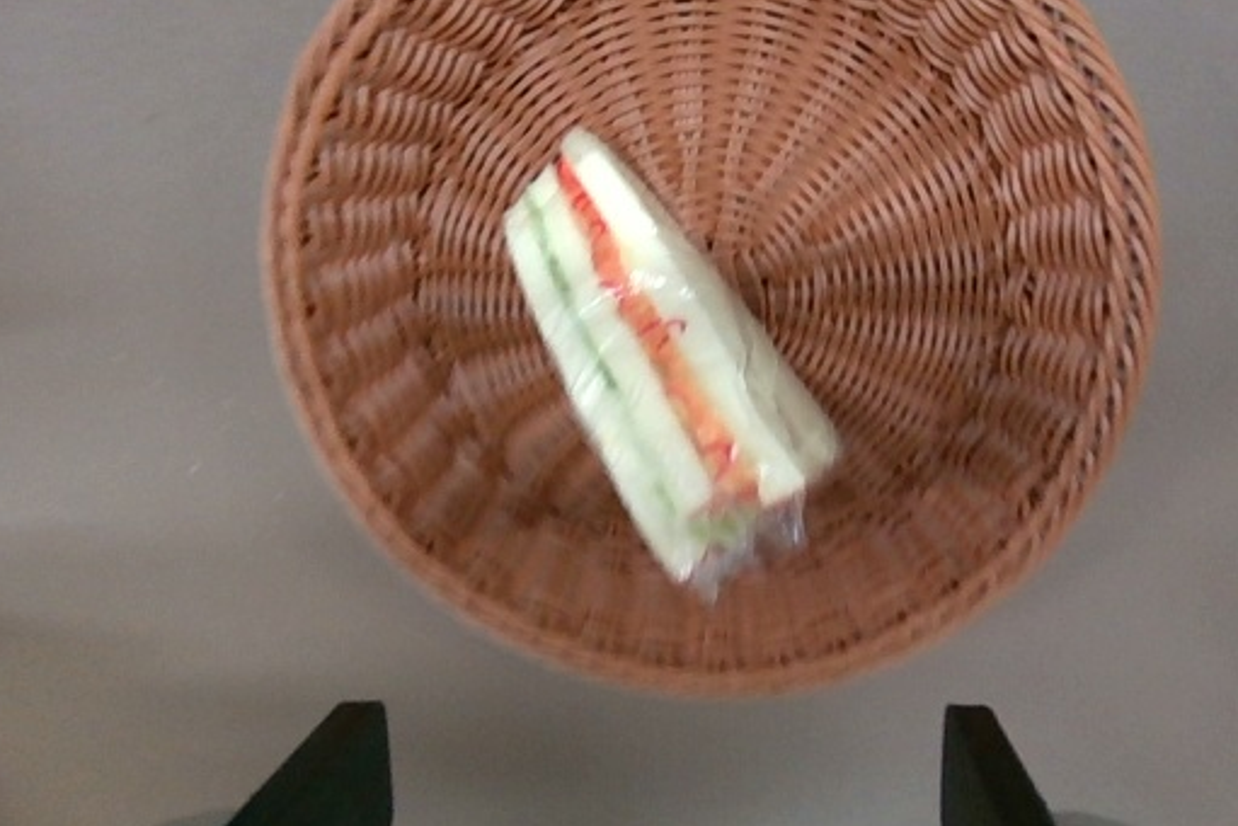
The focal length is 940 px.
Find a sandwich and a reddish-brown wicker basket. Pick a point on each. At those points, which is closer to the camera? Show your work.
Sandwich: at (662, 369), depth: about 27.1 cm
Reddish-brown wicker basket: at (979, 112), depth: about 32.5 cm
Comparison: 27.1 < 32.5
Closer to the camera: sandwich
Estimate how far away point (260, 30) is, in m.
0.334
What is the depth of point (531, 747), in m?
0.431
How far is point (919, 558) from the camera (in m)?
0.357
